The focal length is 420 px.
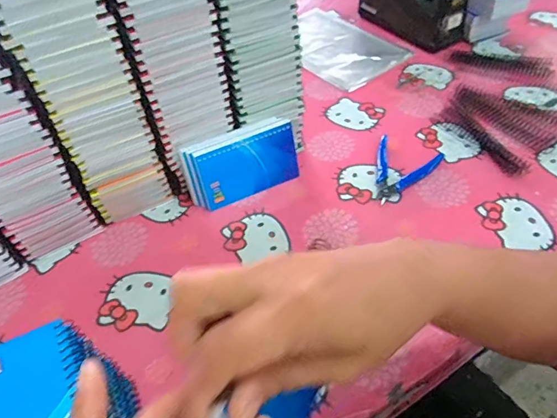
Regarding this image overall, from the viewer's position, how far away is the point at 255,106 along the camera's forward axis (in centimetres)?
51.2

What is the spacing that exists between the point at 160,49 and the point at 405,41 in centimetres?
53.5

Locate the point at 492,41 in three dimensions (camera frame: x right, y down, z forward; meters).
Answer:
(0.376, -0.297, 0.760)

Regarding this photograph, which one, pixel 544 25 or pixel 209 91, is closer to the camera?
pixel 209 91

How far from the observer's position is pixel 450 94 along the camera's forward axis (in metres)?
0.666

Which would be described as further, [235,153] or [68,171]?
[235,153]

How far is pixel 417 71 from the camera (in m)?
0.724

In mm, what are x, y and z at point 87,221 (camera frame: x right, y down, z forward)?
(-231, 16, 495)

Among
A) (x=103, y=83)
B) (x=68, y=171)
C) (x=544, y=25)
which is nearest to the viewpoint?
(x=103, y=83)

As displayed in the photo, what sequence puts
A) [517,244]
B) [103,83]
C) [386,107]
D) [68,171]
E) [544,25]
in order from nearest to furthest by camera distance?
[103,83]
[68,171]
[517,244]
[386,107]
[544,25]

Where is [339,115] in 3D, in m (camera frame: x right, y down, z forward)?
(0.093, -0.145, 0.652)

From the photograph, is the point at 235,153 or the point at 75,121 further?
the point at 235,153

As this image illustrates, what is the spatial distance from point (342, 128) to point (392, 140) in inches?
3.01

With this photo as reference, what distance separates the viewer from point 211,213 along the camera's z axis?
0.530m

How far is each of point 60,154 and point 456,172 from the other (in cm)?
48.5

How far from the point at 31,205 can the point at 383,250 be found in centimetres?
40.1

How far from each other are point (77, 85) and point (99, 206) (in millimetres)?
158

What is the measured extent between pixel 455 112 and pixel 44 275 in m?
0.602

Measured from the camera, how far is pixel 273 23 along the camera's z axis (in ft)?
1.500

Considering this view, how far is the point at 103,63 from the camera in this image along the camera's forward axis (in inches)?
15.26

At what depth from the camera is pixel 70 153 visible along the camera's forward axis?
1.413 ft

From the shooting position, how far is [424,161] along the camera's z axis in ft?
1.895

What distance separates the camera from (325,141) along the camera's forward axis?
2.010 feet
